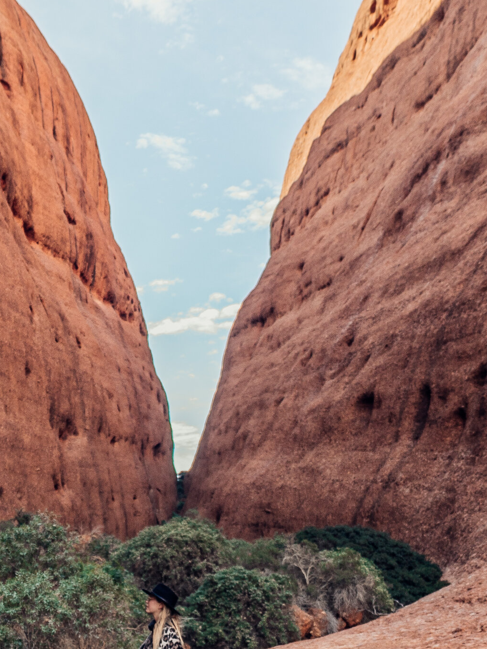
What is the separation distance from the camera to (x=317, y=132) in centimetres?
4690

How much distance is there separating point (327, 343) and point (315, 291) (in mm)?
5622

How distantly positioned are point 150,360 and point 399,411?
28.8 m

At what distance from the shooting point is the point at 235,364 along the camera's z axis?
1665 inches

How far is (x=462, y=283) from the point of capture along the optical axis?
2360 centimetres

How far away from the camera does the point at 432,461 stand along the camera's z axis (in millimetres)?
22936

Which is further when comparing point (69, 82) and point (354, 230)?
point (69, 82)

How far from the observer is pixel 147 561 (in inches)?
775

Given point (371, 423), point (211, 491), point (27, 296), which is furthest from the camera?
point (211, 491)

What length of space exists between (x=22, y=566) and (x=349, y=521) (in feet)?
40.1

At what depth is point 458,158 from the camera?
27307 millimetres

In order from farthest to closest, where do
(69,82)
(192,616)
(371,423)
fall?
1. (69,82)
2. (371,423)
3. (192,616)

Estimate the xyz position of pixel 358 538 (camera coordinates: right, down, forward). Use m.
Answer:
(2.60, 4.88, 22.23)

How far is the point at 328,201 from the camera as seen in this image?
40.0m

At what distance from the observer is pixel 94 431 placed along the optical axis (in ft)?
119

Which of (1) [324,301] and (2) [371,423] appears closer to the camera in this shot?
(2) [371,423]

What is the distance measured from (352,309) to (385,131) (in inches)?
374

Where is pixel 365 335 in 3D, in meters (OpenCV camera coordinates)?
(3.38, 0.39, 28.31)

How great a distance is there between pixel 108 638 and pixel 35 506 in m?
17.4

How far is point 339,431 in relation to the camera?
91.9 feet

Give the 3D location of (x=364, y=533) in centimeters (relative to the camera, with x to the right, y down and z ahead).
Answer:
(277, 481, 2250)

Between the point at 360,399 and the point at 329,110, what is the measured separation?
21.9 metres
